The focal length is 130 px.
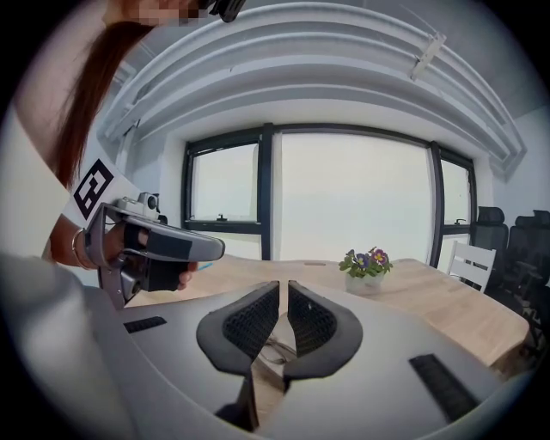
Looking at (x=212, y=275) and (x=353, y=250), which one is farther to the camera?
(x=212, y=275)

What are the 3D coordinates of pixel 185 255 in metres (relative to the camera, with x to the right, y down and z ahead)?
(-0.092, 0.036, 0.108)

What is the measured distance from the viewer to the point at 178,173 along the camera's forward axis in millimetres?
1087

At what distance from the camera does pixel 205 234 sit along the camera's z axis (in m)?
1.169

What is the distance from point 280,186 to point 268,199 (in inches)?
7.11

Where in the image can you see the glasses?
[272,350]

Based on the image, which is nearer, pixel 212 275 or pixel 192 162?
pixel 212 275

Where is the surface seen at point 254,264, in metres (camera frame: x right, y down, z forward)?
(-0.139, 0.255, 0.689)

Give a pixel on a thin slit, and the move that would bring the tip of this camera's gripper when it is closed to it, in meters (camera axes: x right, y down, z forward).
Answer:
(315, 263), offset (0.212, 0.205, 0.600)

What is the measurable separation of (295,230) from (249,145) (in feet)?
2.819

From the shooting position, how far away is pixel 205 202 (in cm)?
120.1

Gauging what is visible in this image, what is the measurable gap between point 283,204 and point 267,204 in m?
0.153

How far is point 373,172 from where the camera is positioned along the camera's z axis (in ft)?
3.095

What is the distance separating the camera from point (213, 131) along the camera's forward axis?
1032 mm

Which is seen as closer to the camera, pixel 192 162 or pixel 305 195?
pixel 305 195

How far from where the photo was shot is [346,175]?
988 mm

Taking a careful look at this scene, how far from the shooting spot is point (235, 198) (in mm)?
1137

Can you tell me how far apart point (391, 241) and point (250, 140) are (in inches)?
61.03

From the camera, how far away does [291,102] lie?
0.715 meters
